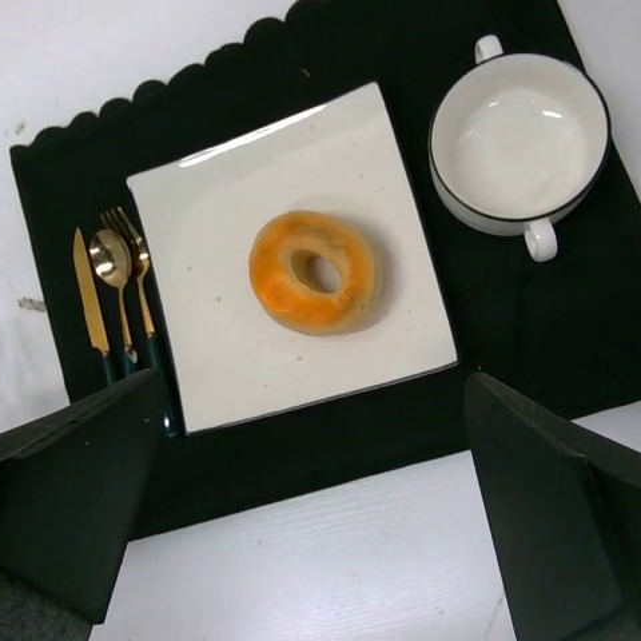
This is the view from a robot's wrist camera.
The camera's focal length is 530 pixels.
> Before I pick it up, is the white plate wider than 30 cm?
No.
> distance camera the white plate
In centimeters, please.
39.9 cm.
